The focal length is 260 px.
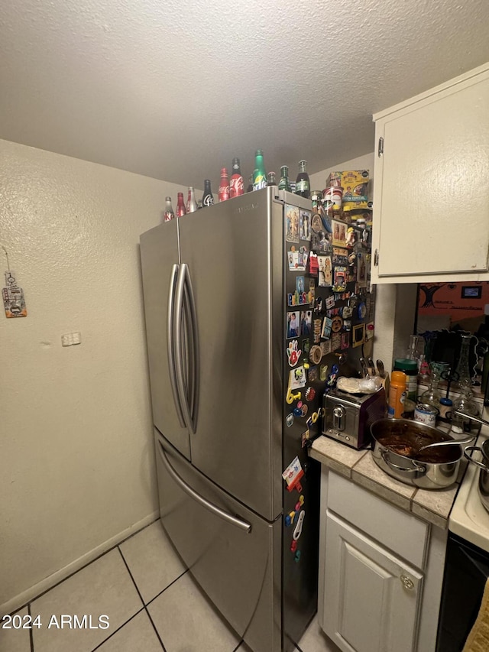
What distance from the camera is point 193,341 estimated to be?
1.11 meters

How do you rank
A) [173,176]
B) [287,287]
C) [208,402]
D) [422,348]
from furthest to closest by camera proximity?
[173,176] > [422,348] > [208,402] > [287,287]

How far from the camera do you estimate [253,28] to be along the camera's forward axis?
0.71m

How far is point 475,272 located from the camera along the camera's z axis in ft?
2.91

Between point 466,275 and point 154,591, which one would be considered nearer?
point 466,275

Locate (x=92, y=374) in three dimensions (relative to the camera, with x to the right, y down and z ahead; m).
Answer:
(-0.88, 0.28, 1.50)

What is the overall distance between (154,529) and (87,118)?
236cm

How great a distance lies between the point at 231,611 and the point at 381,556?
0.79 meters

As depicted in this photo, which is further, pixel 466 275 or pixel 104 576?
pixel 104 576

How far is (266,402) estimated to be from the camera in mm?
884

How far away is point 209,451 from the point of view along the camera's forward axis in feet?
3.72

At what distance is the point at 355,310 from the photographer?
4.03 ft

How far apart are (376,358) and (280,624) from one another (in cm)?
123

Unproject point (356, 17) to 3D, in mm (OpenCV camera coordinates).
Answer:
(294, -810, 682)

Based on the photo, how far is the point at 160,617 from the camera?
4.22 ft

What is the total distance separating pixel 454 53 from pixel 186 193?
146cm

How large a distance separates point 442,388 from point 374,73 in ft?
4.38

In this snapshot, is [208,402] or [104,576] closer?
[208,402]

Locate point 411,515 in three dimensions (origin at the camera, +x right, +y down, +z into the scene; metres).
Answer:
(0.52, 0.59, 0.81)

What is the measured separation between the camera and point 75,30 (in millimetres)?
700

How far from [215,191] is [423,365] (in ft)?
5.29

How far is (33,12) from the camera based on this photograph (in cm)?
65

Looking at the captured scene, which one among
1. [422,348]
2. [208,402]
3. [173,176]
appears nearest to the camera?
[208,402]
